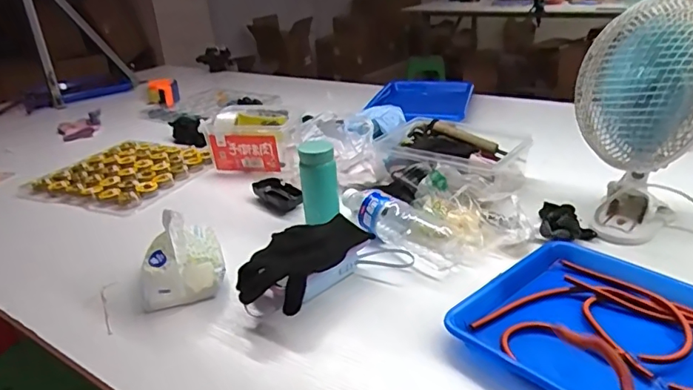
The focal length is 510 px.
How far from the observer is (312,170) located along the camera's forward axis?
0.792m

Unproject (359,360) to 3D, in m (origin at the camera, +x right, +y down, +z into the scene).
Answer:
(0.014, 0.181, 0.561)

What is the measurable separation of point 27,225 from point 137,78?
43.30 inches

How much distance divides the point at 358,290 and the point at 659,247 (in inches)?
16.76

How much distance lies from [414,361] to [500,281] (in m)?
0.154

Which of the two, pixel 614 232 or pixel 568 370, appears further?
pixel 614 232

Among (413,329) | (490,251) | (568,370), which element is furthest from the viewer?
(490,251)

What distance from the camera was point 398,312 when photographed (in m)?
0.616

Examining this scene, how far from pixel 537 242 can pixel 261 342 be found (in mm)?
399

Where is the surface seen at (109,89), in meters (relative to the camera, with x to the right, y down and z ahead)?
(-0.854, -0.381, 1.848)

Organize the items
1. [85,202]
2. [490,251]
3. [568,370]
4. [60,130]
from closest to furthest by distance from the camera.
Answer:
[568,370] → [490,251] → [85,202] → [60,130]

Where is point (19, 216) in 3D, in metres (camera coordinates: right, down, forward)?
(-0.650, 0.043, 1.018)

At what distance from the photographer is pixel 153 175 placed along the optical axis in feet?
3.374

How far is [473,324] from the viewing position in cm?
57.5

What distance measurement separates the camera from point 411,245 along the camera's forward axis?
2.413ft

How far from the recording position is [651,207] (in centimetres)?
74.2

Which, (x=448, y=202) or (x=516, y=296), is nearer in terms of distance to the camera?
(x=516, y=296)

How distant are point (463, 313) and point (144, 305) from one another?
391mm

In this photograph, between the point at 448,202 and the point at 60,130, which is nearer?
the point at 448,202

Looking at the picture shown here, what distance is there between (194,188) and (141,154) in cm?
21.3

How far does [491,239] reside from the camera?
0.738 meters

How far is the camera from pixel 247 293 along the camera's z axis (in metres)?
0.596

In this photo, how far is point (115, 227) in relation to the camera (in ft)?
3.132
